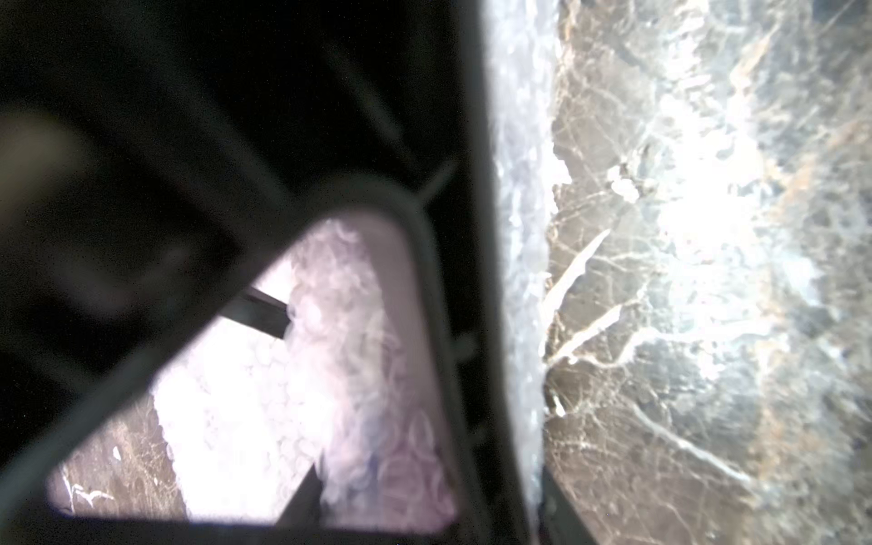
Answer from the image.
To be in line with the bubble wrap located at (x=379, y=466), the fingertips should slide 0.9 cm left.
